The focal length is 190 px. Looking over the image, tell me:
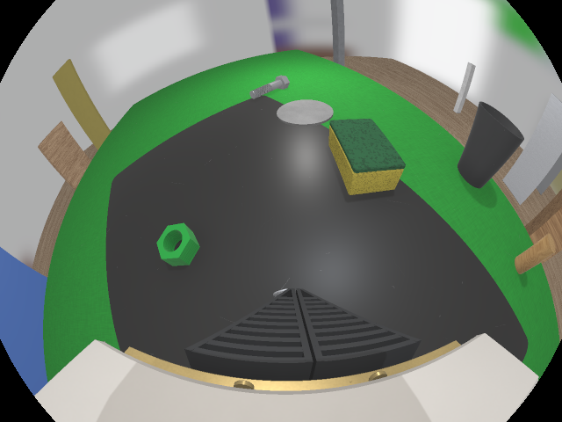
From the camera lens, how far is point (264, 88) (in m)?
0.35

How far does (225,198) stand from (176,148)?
0.19 meters

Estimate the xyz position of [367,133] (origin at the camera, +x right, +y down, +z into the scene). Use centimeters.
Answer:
(10.0, -9.0, 19.5)

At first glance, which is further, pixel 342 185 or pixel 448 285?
pixel 342 185

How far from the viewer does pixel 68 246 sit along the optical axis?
21.6 centimetres

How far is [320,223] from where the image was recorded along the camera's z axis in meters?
0.18

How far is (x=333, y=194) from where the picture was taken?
0.20 metres

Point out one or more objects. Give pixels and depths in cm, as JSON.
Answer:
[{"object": "cup", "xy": [479, 149], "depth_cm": 14.4}, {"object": "coaster", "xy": [305, 112], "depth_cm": 30.1}, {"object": "sponge", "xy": [364, 156], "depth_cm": 17.4}, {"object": "bolt", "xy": [279, 83], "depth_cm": 37.2}, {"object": "nut", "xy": [172, 240], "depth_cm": 18.4}]

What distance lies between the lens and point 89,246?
208 mm

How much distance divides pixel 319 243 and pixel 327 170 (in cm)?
9.6

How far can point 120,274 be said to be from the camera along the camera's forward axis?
0.573 ft

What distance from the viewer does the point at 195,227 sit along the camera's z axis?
0.658 ft

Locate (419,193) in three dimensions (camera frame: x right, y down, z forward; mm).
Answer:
(165, -20, 188)

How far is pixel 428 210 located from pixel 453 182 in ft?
0.28

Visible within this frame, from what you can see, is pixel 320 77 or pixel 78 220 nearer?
pixel 78 220

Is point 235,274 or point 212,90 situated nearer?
point 235,274

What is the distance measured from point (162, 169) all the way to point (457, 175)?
1.540 feet

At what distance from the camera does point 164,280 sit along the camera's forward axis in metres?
0.17
